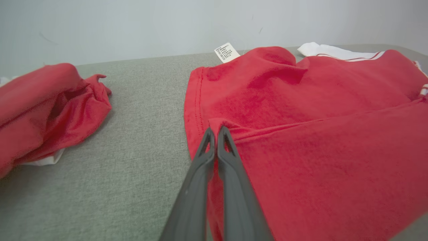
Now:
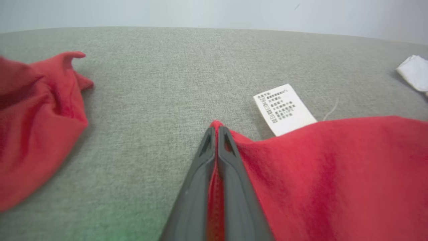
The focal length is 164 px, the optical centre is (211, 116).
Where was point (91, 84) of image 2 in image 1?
[110, 92]
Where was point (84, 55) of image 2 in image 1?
[105, 76]
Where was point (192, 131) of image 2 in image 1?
[169, 109]
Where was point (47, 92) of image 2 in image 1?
[92, 91]
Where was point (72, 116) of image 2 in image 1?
[104, 103]
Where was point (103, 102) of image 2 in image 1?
[118, 101]
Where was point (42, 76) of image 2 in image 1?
[89, 84]
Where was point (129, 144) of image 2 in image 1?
[134, 117]
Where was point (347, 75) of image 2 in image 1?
hidden
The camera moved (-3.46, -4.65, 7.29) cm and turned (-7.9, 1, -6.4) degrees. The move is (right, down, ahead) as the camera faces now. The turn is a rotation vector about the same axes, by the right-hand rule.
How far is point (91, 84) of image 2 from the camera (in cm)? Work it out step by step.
Same point in image 1: (110, 92)
Lens distortion: small
Corrected for the turn = (110, 92) rotated by (7.9, -1, 6.4) degrees = (107, 56)
Parallax in y = 56 − 84 = -28 px
Pixels from centre = 56 − 116 = -60 px
Depth = (focal length × move down − pixels from centre × move ahead) ÷ parallax = (164 × (-4.65) − (-60) × 7.29) ÷ (-28) = (-762.6 − (-437.4)) ÷ (-28) = -325.2 ÷ (-28) = 11.6 cm
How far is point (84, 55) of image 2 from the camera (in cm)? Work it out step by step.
Same point in image 1: (105, 76)
Lens distortion: small
Corrected for the turn = (105, 76) rotated by (7.9, -1, 6.4) degrees = (102, 38)
Parallax in x = 102 − 84 = 18 px
Pixels from centre = 102 − 211 = -109 px
Depth = (focal length × move right − pixels from centre × move ahead) ÷ parallax = (164 × (-3.46) − (-109) × 7.29) ÷ 18 = (-567.44 − (-794.61)) ÷ 18 = 227.17 ÷ 18 = 12.6 cm
